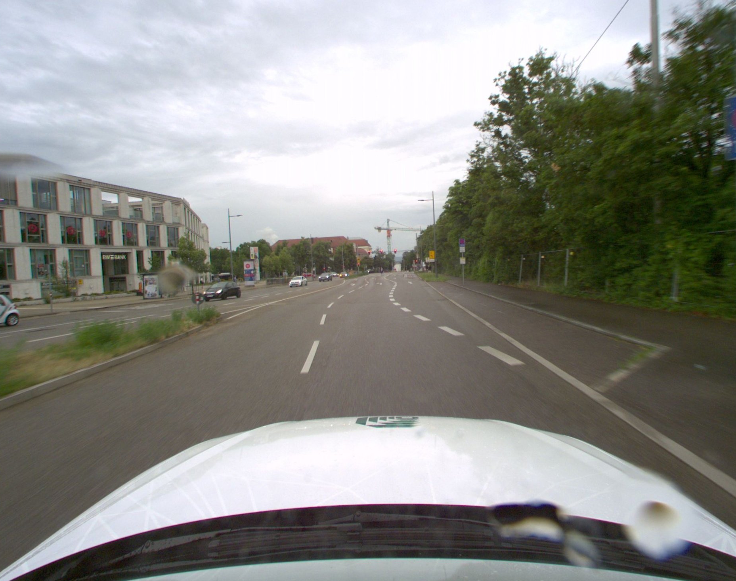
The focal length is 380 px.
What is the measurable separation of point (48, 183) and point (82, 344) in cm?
5100

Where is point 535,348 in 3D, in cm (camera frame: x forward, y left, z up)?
(701, -309, -104)

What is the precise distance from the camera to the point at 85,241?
1969 inches

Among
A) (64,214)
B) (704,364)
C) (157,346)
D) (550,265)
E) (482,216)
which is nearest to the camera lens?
(704,364)

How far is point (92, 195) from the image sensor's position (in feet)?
167

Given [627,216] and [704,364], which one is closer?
[704,364]

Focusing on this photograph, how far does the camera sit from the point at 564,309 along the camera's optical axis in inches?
450

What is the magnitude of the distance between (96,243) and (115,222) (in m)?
3.98

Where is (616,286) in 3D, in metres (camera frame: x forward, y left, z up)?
(12.89, -8.59, 0.15)

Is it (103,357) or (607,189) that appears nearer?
(103,357)

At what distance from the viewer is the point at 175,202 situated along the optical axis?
65.5 metres

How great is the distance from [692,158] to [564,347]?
8.14m

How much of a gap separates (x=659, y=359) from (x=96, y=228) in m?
61.8

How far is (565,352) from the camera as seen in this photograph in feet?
21.6

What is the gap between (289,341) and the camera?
8926 mm

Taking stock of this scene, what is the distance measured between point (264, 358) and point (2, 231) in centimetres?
5055

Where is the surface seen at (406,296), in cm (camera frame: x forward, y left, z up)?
(2209, -227, -35)

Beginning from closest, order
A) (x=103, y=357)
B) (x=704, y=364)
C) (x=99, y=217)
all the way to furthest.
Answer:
(x=704, y=364)
(x=103, y=357)
(x=99, y=217)

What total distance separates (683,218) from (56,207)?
58957 millimetres

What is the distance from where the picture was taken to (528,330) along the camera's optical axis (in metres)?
8.90

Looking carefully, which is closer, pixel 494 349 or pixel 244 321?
pixel 494 349

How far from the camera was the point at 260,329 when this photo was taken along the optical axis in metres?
11.2

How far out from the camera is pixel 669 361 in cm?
532
